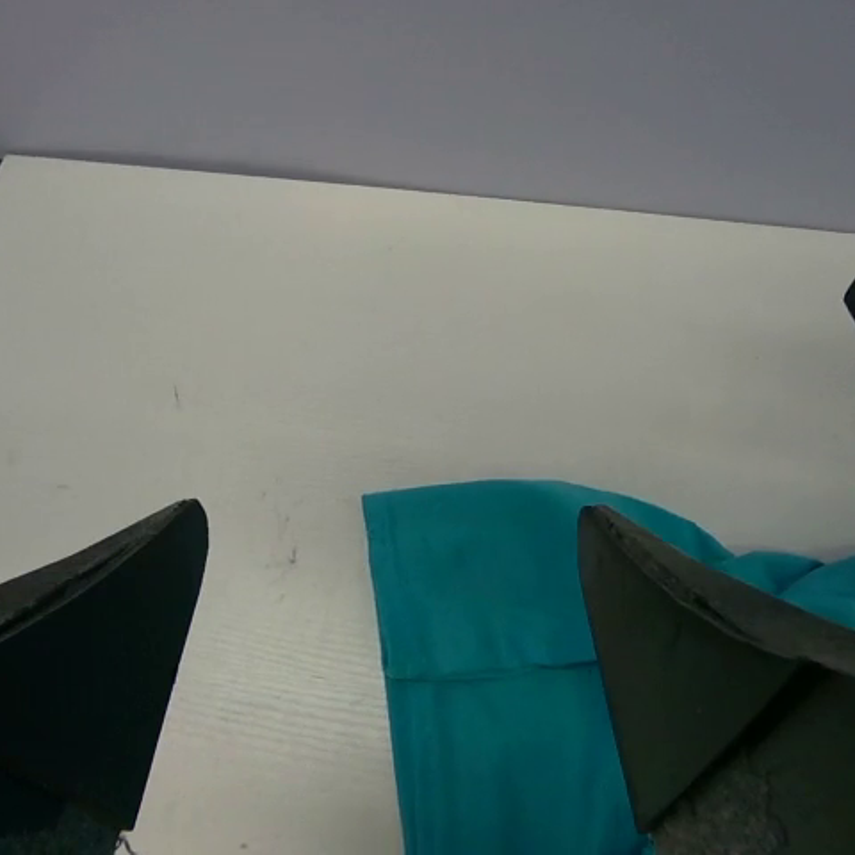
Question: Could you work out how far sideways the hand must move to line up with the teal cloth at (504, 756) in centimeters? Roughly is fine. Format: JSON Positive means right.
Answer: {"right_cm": 5}

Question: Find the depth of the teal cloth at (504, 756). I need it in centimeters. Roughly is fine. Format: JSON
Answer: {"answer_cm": 36}

